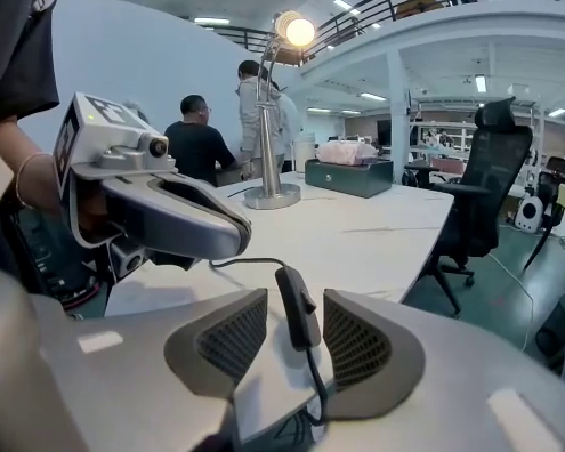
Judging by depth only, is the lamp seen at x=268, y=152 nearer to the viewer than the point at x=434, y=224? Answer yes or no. no
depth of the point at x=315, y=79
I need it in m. ~2.95 m
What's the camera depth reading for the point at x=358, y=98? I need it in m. ~3.90 m
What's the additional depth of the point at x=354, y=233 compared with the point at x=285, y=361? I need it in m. ~0.15 m
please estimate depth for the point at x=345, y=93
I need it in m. ~3.67 m
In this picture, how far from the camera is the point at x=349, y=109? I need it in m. ~4.32 m
